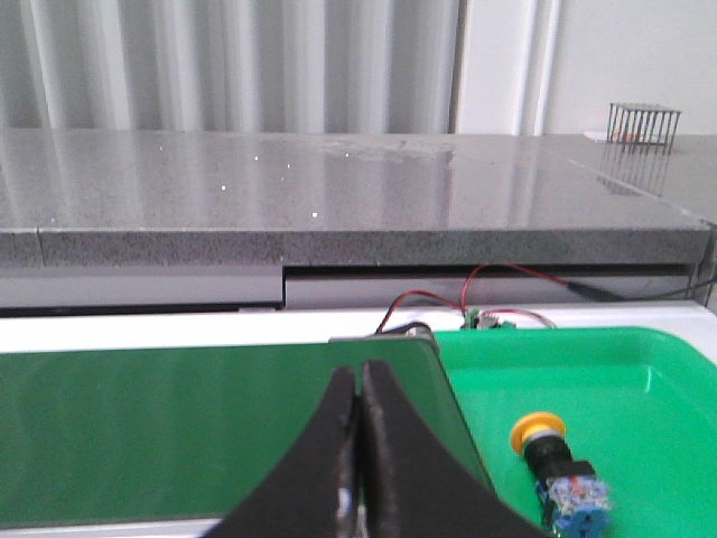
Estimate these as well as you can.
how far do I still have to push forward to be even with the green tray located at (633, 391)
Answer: 30 cm
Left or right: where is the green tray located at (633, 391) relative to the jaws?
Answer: right
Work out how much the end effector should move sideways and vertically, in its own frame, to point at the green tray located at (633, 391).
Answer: 22 cm right and 20 cm down
